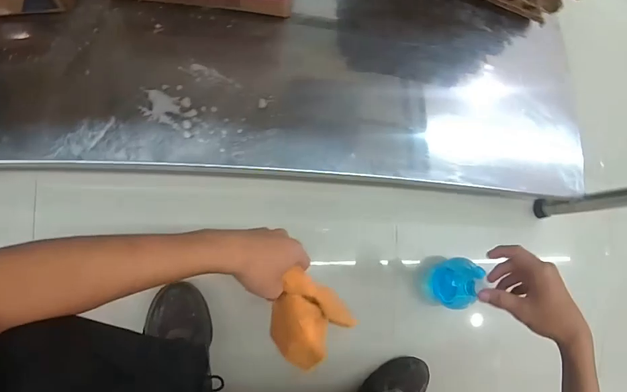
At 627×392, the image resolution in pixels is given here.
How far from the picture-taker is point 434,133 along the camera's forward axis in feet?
4.302

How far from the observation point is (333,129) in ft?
5.142

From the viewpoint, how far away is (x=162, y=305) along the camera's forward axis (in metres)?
0.540

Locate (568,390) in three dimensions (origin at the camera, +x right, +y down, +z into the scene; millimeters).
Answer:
(283, 197, 342)

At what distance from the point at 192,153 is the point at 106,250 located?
0.243 metres

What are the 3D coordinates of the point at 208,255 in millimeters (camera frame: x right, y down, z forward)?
(-86, 49, 327)

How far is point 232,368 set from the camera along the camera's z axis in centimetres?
60.2

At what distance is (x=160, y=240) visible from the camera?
30.0cm

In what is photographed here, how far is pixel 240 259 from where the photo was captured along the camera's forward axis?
0.350 metres

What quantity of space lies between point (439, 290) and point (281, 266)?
37.9 centimetres

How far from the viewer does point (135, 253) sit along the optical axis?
278 millimetres

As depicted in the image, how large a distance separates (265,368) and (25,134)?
20.27 inches

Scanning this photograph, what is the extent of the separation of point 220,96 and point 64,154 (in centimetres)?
21.6

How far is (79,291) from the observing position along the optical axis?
0.234 metres

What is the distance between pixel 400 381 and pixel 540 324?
30.1cm

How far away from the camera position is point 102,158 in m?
0.462

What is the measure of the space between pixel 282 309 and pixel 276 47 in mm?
342

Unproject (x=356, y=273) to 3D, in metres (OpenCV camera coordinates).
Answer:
(0.106, 0.185, 0.986)
